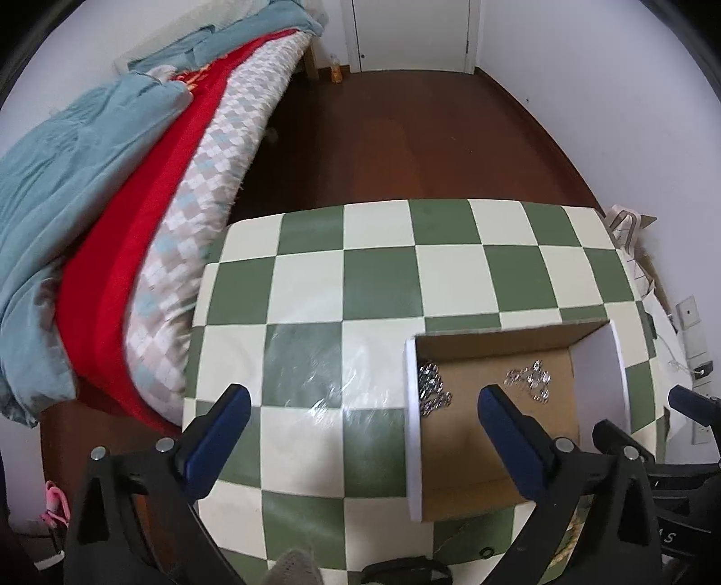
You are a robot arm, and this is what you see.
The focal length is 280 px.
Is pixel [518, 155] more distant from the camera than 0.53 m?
Yes

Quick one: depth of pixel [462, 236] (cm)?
Roughly 27.7 cm

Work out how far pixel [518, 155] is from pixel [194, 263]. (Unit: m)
Roughly 1.285 m

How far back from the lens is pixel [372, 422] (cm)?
Roughly 21.2 cm

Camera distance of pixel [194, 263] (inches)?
Roughly 12.6 in

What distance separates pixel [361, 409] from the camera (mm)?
Roughly 218 mm

